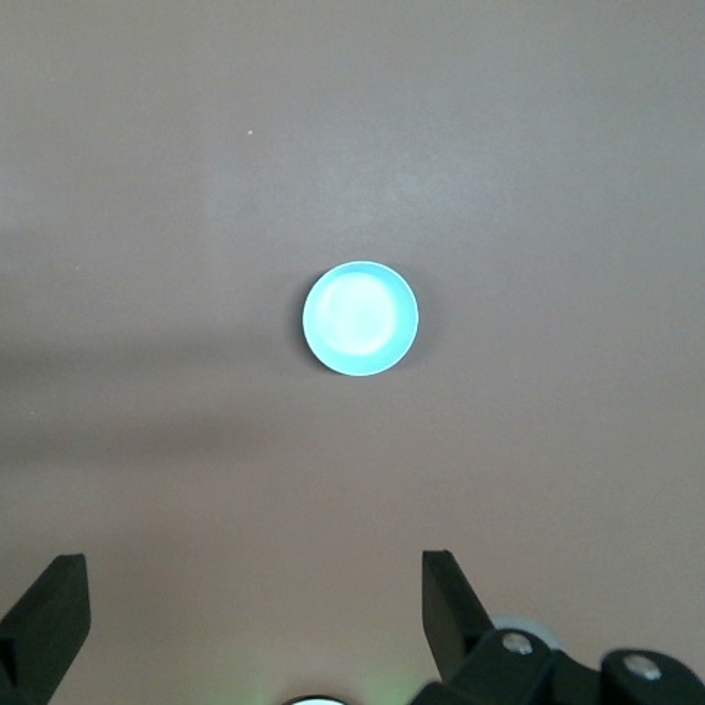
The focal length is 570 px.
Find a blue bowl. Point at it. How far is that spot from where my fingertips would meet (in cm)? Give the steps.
Where the fingertips would meet: at (255, 561), depth ≈ 16.4 cm
Blue bowl: at (359, 312), depth ≈ 61.6 cm
Ahead = object depth - fingertip depth = 61.6 - 16.4 = 45.2 cm
Right of the fingertips ≈ 8.2 cm
Down from the fingertips ≈ -10.6 cm
Straight-line distance = √(ahead² + right² + down²) = √(45.2² + 8.2² + (-10.6)²) = 47.1 cm
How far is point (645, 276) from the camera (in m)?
0.627
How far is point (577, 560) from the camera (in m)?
0.690
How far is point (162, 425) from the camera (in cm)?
65.8
